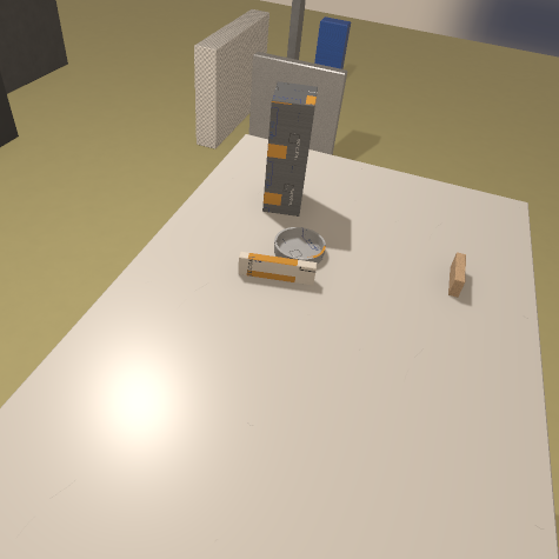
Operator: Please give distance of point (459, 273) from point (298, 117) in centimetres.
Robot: 29.7
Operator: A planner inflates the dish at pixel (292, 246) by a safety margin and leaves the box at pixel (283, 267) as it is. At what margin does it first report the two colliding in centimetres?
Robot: 1.8
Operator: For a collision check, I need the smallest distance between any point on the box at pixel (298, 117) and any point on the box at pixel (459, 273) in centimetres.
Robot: 23.4
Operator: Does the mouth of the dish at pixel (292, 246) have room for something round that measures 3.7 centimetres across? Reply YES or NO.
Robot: YES.
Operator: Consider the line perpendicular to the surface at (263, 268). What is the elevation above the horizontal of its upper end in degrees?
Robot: 0
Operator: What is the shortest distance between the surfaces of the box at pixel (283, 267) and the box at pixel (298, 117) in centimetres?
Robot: 13.8
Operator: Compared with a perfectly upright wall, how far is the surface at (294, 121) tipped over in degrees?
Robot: 0
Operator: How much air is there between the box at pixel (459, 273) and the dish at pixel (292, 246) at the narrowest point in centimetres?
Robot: 17.4
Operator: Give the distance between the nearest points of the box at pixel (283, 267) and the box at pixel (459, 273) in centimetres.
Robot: 18.0
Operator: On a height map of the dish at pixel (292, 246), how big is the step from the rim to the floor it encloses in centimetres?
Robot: 1.4
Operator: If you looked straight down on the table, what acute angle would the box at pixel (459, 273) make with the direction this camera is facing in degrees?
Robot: 12
